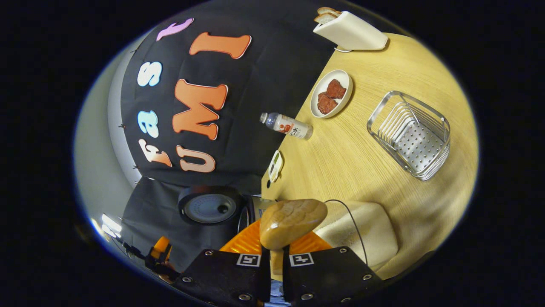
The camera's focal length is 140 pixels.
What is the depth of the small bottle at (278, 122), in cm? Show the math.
True size ≈ 18.8 cm
Opposite edges: (260, 116), (312, 133)
Size in the image = √((312 − 260)² + (133 − 116)²) = 55 px
Depth = focal length × true size ÷ size in the image = 140 × 18.8 ÷ 55 = 47.9 cm
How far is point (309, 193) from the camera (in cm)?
39.2
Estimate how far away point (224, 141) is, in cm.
78.2
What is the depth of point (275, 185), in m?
0.723
